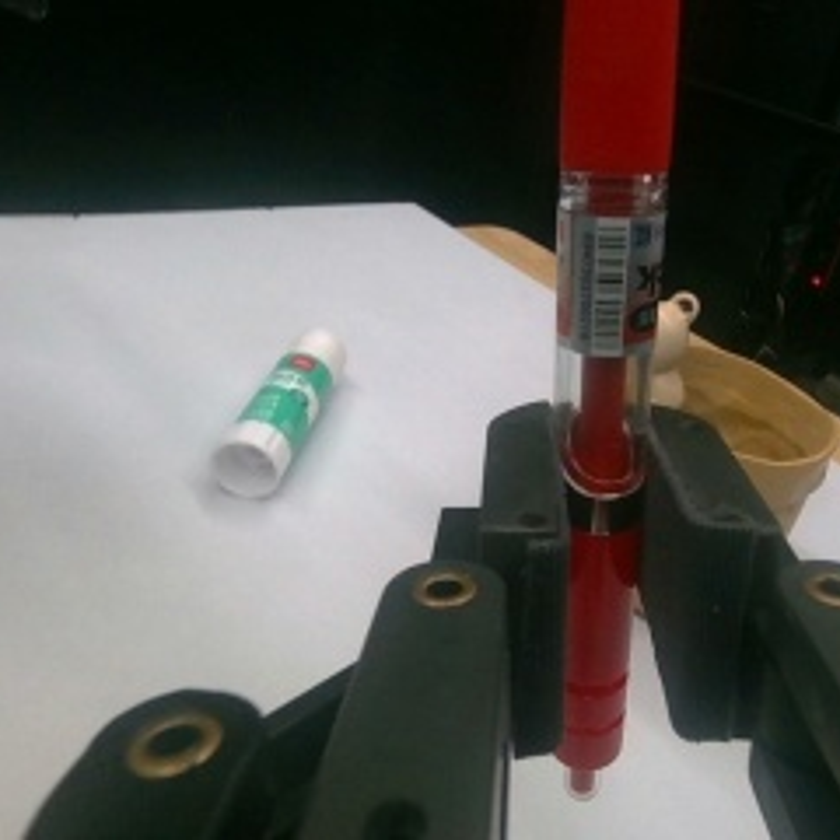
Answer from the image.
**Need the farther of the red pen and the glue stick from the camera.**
It would be the glue stick.

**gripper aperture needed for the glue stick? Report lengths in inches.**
0.9 inches, roughly.

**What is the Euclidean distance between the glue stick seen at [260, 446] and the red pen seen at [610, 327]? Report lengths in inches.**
Somewhere around 8.5 inches.

